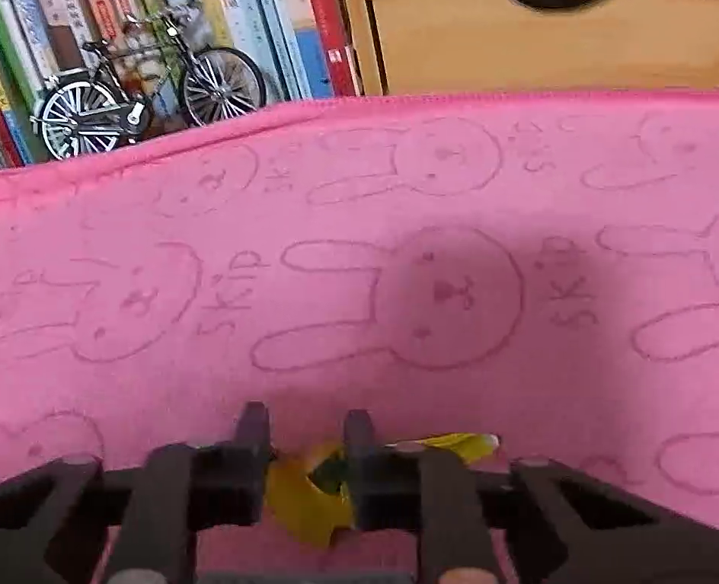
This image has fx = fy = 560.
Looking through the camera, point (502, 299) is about 20.9 cm away.
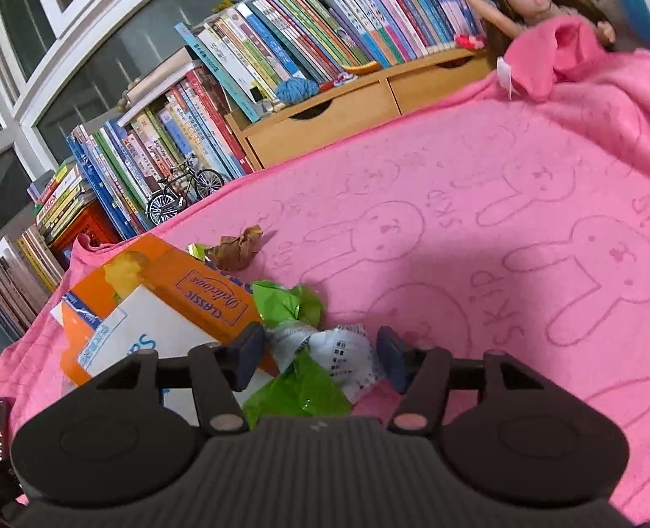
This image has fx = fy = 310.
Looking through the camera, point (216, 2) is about 54.0 cm away.
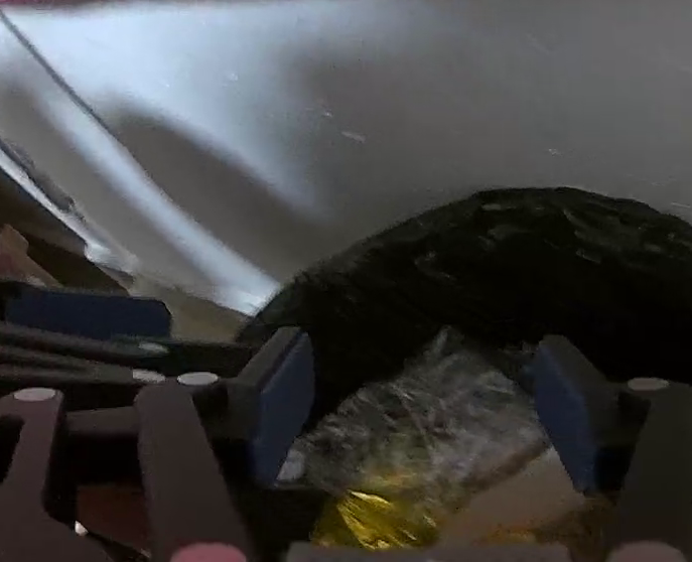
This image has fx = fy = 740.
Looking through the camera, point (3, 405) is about 8.9 cm away.
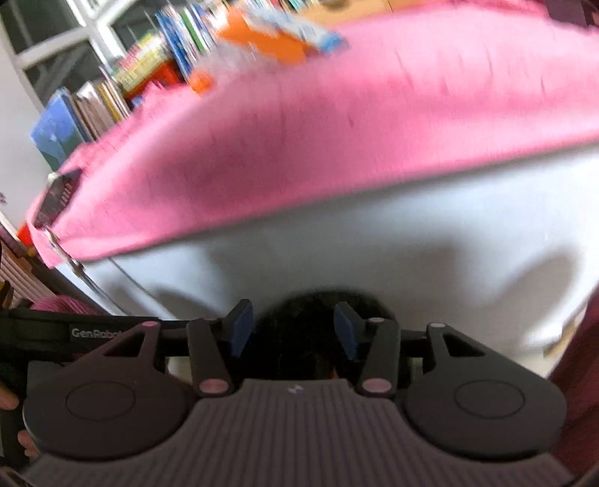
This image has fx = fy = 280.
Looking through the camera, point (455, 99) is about 12.9 cm away.
